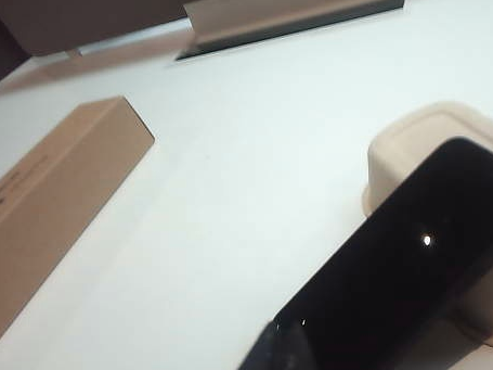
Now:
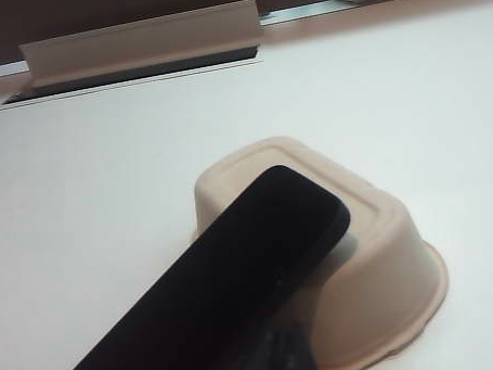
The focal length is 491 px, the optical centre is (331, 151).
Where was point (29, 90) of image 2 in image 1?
[194, 47]
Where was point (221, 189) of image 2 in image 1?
[396, 156]
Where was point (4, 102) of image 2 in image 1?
[176, 58]
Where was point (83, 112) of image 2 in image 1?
[245, 68]
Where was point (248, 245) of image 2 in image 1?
[438, 219]
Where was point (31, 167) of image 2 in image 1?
[209, 122]
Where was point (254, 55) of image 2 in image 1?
[401, 5]
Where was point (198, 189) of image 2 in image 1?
[372, 154]
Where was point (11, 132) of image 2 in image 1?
[186, 88]
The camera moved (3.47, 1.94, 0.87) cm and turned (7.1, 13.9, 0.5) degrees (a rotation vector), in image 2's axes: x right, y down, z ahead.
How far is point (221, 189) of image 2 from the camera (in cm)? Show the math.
Match in image 1: (396, 156)
Lens distortion: small
Corrected for the turn = (396, 156) rotated by (-7.1, -13.9, -0.5) degrees = (276, 217)
Shift in x = 276 − 221 = 55 px
Pixels from centre = 276 − 331 = -55 px
Depth = (focal length × move right − pixels from centre × move ahead) ÷ shift = (491 × 3.47 − (-55) × 0.87) ÷ 55 = (1703.77 − (-47.85)) ÷ 55 = 1751.62 ÷ 55 = 31.8 cm
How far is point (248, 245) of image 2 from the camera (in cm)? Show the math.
Match in image 1: (438, 219)
Lens distortion: small
Corrected for the turn = (438, 219) rotated by (-7.1, -13.9, -0.5) degrees = (319, 280)
Shift in x = 319 − 248 = 71 px
Pixels from centre = 319 − 331 = -12 px
Depth = (focal length × move right − pixels from centre × move ahead) ÷ shift = (491 × 3.47 − (-12) × 0.87) ÷ 71 = (1703.77 − (-10.44)) ÷ 71 = 1714.21 ÷ 71 = 24.1 cm
